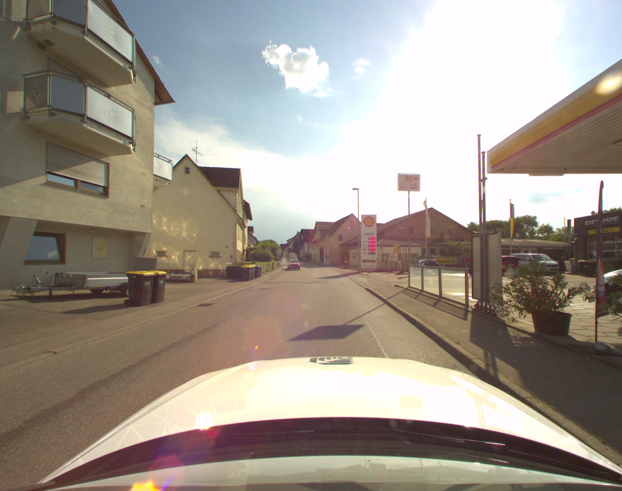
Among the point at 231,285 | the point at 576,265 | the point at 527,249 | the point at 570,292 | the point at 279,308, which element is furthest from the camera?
the point at 527,249

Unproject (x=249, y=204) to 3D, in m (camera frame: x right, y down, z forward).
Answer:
(-6.90, -4.61, 31.26)

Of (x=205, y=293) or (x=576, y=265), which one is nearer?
(x=205, y=293)

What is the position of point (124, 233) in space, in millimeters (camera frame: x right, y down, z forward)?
(-8532, -517, 12884)

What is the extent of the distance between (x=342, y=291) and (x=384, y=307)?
4534mm

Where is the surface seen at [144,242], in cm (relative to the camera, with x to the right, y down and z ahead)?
(-768, -10, 1296)

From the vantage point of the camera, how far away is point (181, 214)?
23.5 metres

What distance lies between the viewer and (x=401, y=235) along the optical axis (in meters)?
45.1

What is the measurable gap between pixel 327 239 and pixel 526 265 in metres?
53.0

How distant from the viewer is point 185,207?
23.6 m

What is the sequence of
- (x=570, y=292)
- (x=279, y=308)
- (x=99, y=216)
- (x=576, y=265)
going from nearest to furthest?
(x=570, y=292)
(x=279, y=308)
(x=99, y=216)
(x=576, y=265)

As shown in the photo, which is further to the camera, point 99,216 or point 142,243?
point 142,243

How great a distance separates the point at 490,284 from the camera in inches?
229

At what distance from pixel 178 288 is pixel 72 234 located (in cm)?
490

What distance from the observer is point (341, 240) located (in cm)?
5669

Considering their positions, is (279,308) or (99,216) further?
(99,216)

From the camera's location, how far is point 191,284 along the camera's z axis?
54.9ft

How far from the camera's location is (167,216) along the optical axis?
919 inches

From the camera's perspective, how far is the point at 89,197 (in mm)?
10545

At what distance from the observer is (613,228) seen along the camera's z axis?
1956cm

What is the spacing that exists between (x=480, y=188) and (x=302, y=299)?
6.71m

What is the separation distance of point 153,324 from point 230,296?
512cm

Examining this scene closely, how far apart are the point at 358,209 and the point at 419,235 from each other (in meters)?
25.1
